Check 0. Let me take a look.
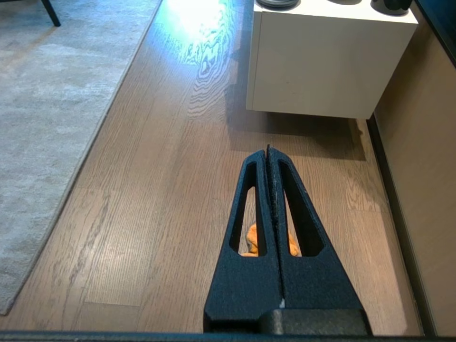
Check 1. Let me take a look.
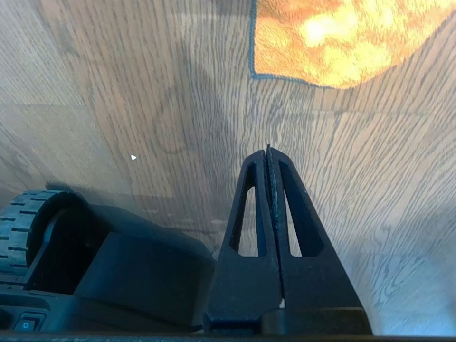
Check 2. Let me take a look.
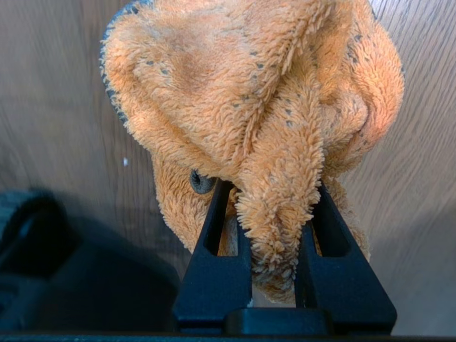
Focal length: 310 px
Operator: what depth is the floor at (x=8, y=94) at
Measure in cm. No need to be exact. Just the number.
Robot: 40
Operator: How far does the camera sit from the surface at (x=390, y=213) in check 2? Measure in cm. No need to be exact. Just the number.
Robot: 46
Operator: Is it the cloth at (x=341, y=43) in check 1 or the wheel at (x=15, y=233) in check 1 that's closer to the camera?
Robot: cloth
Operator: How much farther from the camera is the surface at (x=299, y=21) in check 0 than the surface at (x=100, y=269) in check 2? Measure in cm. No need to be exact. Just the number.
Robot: 26
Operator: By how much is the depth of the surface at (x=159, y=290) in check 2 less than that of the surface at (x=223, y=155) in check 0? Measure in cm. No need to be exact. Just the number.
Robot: 44
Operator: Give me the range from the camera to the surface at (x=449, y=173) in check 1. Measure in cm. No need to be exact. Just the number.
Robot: 37
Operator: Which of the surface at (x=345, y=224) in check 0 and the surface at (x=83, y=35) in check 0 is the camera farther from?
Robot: surface at (x=83, y=35) in check 0
